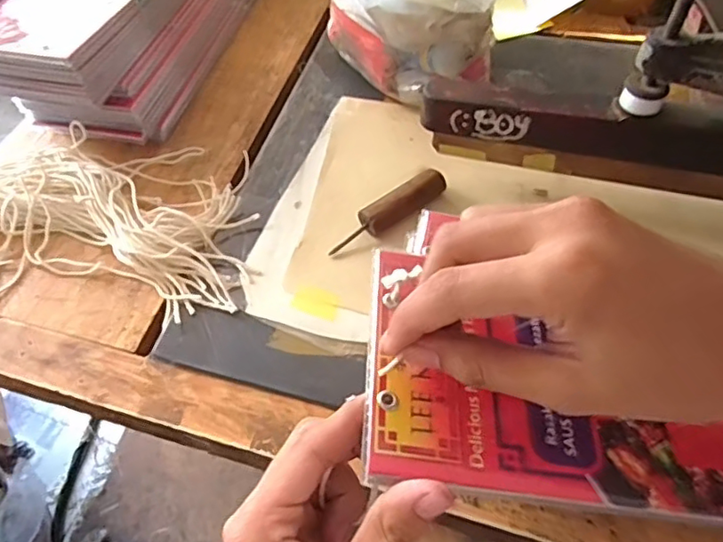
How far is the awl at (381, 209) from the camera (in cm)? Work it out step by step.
Edges: (327, 253), (445, 179)
Physical size ≈ 9.5 cm
Size in the image = √((445 - 327)² + (253 - 179)²) = 139 px
Focal length ≈ 590 px
Depth = focal length · physical size / size in the image = 590 · 9.5 / 139 = 40.3 cm
